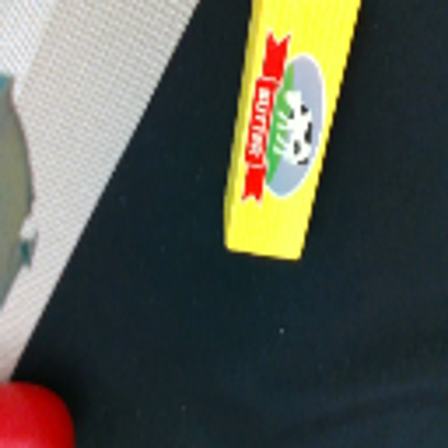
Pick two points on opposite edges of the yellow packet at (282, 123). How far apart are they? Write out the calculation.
Real size ≈ 3.4 cm
Opposite edges: (240, 118), (327, 130)
Apparent size = √((327 − 240)² + (130 − 118)²) = 88 px
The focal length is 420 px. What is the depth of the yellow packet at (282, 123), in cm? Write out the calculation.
Depth = focal length × real size ÷ apparent size = 420 × 3.4 ÷ 88 = 16.2 cm
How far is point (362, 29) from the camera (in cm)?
17.1
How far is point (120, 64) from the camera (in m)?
0.18
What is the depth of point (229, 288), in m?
0.22
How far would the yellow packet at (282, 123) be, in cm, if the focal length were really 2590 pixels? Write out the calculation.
Depth = focal length × real size ÷ apparent size = 2590 × 3.4 ÷ 88 = 100.1 cm
